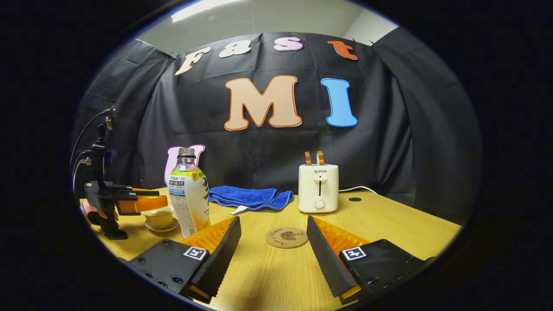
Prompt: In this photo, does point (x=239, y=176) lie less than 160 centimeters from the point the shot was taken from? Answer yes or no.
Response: yes

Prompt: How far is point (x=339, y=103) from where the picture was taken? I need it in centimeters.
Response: 62.3 centimeters

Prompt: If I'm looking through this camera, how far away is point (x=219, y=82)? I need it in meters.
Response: 0.657 meters

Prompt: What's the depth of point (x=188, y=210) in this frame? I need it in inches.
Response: 6.2 inches

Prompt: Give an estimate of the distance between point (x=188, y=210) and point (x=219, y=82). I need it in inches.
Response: 31.9 inches

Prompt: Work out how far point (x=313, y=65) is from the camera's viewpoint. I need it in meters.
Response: 0.614 meters

